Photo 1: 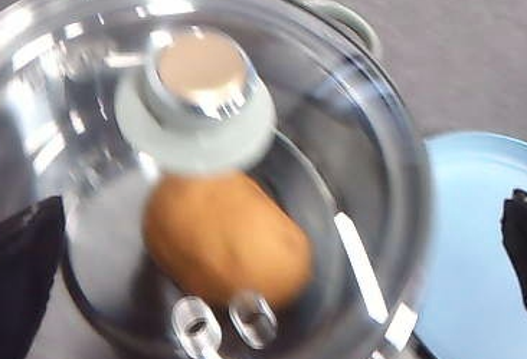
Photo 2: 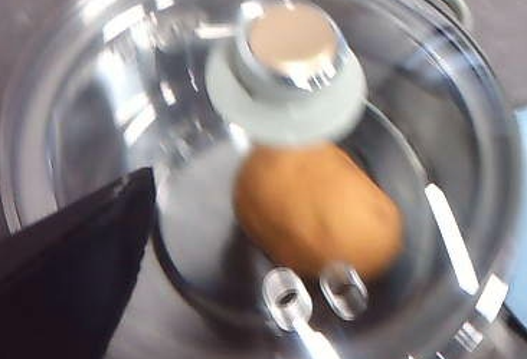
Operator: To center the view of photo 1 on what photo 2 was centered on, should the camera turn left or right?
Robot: left
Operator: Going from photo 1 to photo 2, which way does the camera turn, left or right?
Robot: left
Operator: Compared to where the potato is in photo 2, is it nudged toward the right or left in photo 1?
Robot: left
